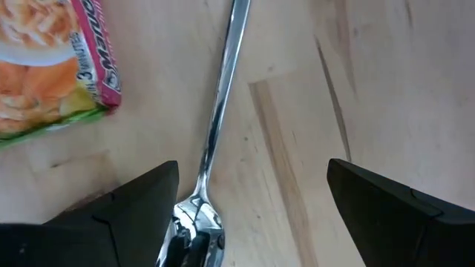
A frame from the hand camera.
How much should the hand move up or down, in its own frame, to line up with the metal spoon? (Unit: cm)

A correction of 4.2 centimetres down.

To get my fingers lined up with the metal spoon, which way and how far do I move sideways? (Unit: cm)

Approximately 3.2 centimetres left.

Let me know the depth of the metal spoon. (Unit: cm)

Around 12.3 centimetres.

